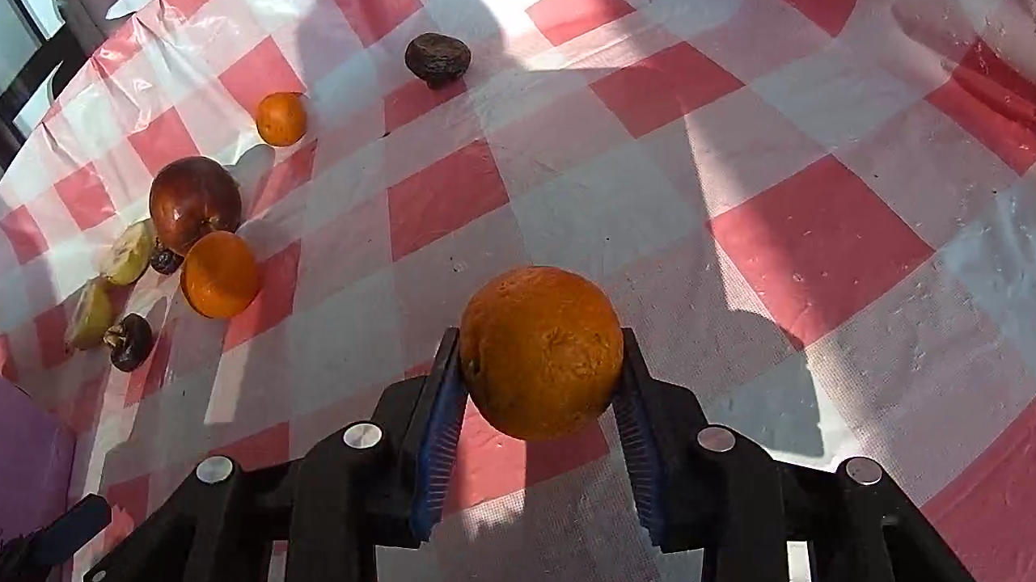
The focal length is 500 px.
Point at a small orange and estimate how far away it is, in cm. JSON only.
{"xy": [540, 347], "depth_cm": 9.7}
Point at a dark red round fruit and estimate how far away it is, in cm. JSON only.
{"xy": [194, 197], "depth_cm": 25.7}
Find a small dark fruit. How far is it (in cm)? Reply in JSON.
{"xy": [437, 58], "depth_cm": 28.6}
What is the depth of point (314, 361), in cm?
18.5
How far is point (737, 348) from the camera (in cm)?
12.8
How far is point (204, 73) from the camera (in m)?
0.32
